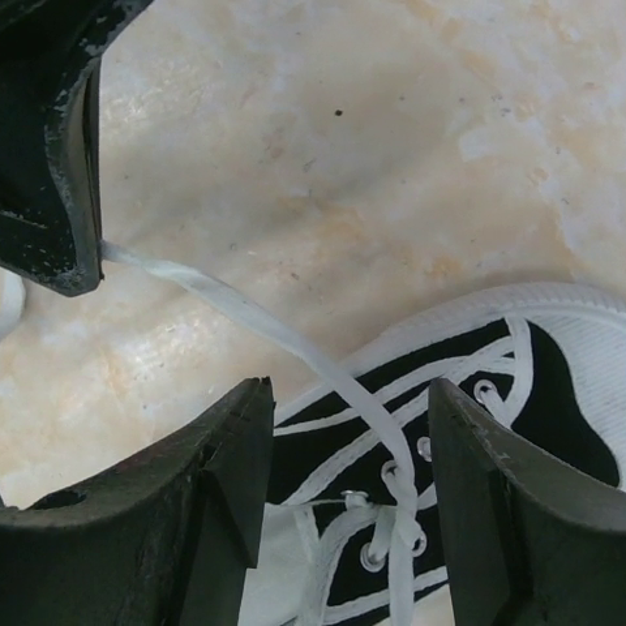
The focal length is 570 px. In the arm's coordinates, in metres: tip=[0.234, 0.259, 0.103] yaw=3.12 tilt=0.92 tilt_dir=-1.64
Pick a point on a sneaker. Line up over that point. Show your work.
Sneaker: pixel (562, 359)
Going straight down, the gripper lands at: (339, 382)
Offset right in the picture ≈ 0.080 m
Offset up in the picture ≈ 0.009 m
Picture right, in the arm's axes = (cos(yaw), sin(yaw)) = (cos(3.12), sin(3.12)) = (-1.000, 0.022)
Picture up, in the arm's axes = (-sin(yaw), cos(yaw)) = (-0.022, -1.000)
Move = offset right × picture right + offset up × picture up = 0.080 × (-1.000, 0.022) + 0.009 × (-0.022, -1.000) = (-0.080, -0.007) m
New position = tip + move = (0.234, 0.259) + (-0.080, -0.007) = (0.154, 0.252) m
Length of the move = √((-0.080)² + (-0.007)²) = 0.080 m
Lined up to begin with (within 0.02 m)? 0.080 ≥ 0.02, so no
